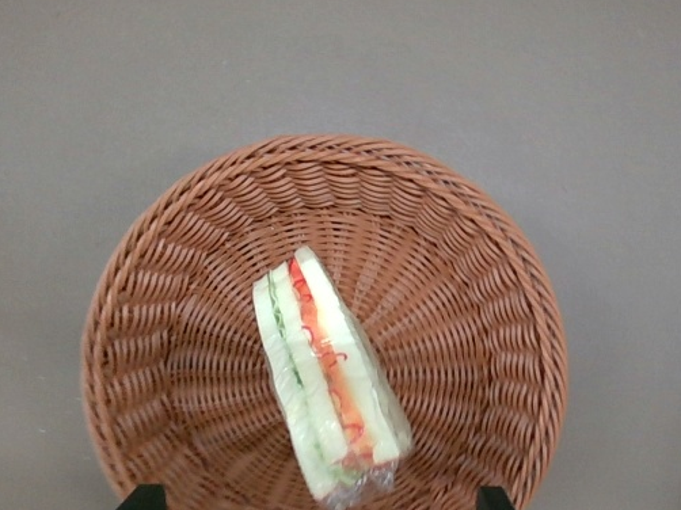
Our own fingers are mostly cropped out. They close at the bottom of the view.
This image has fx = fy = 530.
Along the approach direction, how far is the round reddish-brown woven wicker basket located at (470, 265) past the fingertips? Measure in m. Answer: The round reddish-brown woven wicker basket located at (470, 265): 0.187 meters.
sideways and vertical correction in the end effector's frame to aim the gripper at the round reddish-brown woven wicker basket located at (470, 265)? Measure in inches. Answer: In the tool frame, pointing the fingers straight at the round reddish-brown woven wicker basket located at (470, 265) calls for a shift of 3.2 inches to the right and 2.4 inches up.
